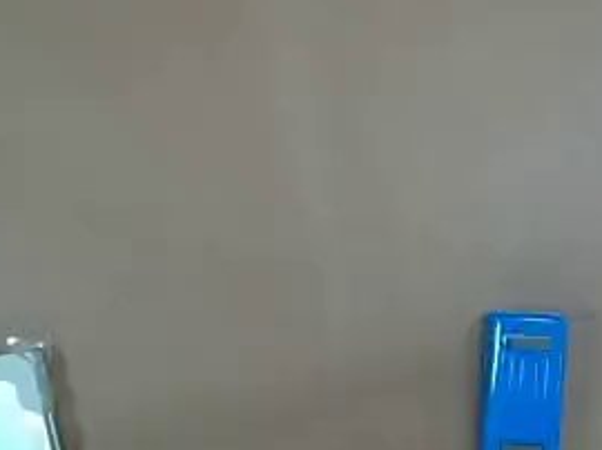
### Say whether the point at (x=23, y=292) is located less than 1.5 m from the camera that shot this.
yes

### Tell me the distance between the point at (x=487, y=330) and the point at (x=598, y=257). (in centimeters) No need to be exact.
Somewhere around 10 cm.

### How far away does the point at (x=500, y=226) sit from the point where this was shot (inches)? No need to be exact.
The depth is 23 in.

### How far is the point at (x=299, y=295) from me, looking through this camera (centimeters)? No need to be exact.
Close to 61 cm.

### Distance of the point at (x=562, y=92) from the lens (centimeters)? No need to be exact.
58 cm, roughly.

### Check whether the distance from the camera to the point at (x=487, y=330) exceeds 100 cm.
no

